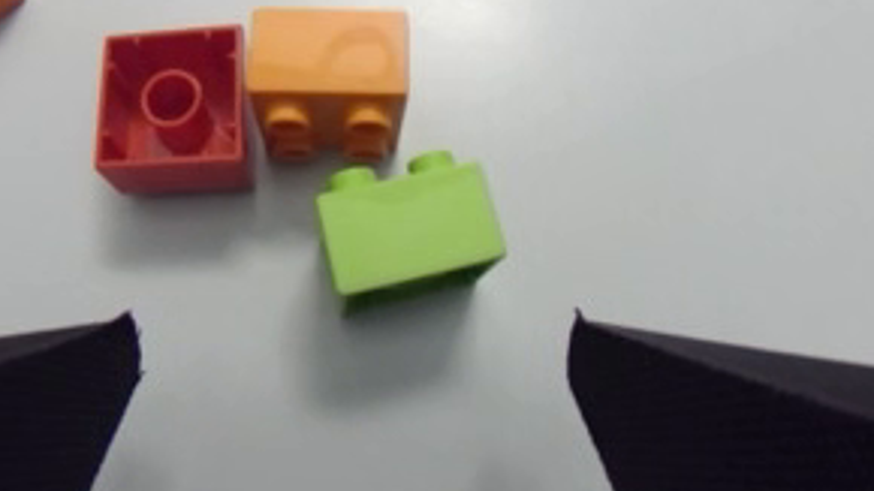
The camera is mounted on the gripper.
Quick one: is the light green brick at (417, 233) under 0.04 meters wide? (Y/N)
Y
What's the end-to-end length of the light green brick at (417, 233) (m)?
approx. 0.033 meters
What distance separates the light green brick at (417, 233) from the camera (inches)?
approx. 4.8 inches
